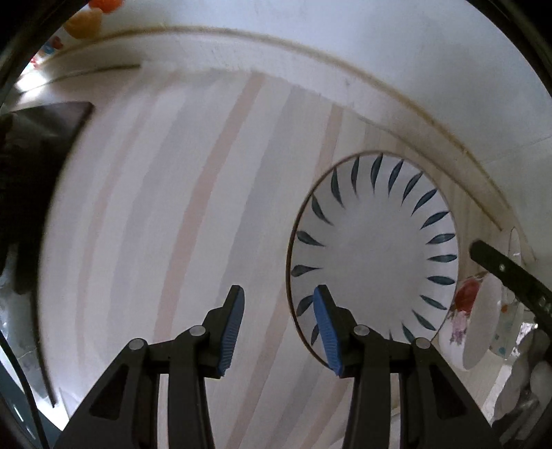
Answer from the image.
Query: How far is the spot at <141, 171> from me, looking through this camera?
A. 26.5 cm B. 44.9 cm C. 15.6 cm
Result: C. 15.6 cm
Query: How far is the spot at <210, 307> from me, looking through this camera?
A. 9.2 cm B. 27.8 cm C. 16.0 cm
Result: C. 16.0 cm
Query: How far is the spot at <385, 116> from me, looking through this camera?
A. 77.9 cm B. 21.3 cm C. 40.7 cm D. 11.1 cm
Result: B. 21.3 cm
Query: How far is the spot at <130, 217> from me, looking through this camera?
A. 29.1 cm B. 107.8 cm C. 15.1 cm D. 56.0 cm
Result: C. 15.1 cm
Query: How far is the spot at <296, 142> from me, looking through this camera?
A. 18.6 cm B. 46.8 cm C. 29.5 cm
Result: A. 18.6 cm
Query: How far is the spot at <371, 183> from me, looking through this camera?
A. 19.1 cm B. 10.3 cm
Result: A. 19.1 cm
